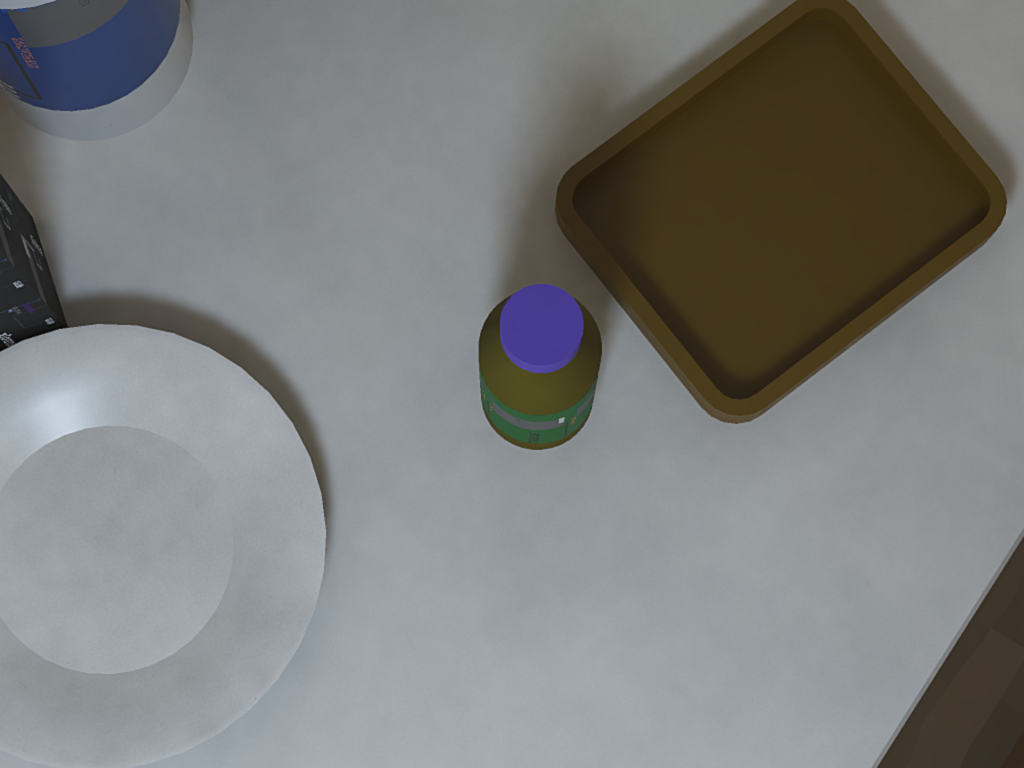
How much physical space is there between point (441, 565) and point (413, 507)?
2.6cm

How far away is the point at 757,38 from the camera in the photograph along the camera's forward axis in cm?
97.1

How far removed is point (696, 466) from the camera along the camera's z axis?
95.2 centimetres

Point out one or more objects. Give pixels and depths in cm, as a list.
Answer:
- tray [779, 207]: 97.1 cm

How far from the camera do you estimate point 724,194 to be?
97.2 cm

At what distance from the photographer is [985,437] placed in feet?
3.13

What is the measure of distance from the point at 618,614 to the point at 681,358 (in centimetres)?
10.6

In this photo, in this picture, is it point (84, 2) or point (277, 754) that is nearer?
point (84, 2)

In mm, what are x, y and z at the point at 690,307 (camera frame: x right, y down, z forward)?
(74, -32, 963)

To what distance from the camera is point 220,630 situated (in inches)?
36.68

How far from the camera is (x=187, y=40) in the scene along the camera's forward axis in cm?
97.3

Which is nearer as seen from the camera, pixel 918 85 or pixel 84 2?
pixel 84 2

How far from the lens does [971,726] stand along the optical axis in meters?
1.62

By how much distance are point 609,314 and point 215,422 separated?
16.8 centimetres

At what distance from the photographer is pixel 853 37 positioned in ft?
3.21

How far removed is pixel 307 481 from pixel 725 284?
19.1 centimetres

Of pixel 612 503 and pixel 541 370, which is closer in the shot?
pixel 541 370

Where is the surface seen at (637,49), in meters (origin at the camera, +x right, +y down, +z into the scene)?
(0.053, -0.142, 0.988)
